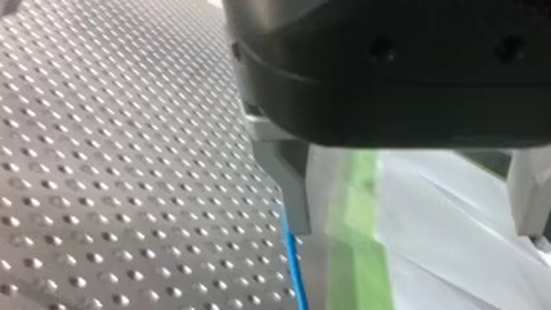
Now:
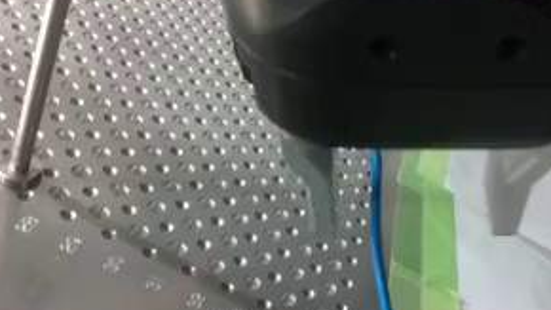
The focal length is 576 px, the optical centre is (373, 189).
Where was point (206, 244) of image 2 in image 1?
[122, 299]
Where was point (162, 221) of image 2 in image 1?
[71, 275]
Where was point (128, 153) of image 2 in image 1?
[31, 203]
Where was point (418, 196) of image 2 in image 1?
[349, 248]
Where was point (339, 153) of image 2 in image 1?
[264, 206]
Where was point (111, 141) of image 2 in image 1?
[10, 191]
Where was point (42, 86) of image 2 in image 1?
out of view
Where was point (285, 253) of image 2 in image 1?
[213, 308]
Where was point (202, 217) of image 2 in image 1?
[117, 271]
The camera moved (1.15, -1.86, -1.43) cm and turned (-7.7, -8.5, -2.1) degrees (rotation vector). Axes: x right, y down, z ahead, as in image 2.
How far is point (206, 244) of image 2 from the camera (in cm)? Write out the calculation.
Same point in image 1: (122, 299)
Lens distortion: small
Without the rotation = (122, 299) rotated by (7.7, 8.5, 2.1) degrees = (219, 210)
Disparity in y = 210 − 244 = -34 px
Pixels from centre = 210 − 189 = 21 px
Depth = (focal length × move down − pixels from centre × move ahead) / disparity = (576 × (-1.86) − 21 × (-1.43)) / (-34) = (-1071.36 − (-30.03)) / (-34) = -1041.33 / (-34) = 30.6 cm
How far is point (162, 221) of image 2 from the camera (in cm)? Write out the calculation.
Same point in image 1: (71, 275)
Lens distortion: small
Without the rotation = (71, 275) rotated by (7.7, 8.5, 2.1) degrees = (174, 185)
Disparity in y = 185 − 221 = -36 px
Pixels from centre = 185 − 189 = -4 px
Depth = (focal length × move down − pixels from centre × move ahead) / disparity = (576 × (-1.86) − (-4) × (-1.43)) / (-36) = (-1071.36 − 5.72) / (-36) = -1077.08 / (-36) = 29.9 cm
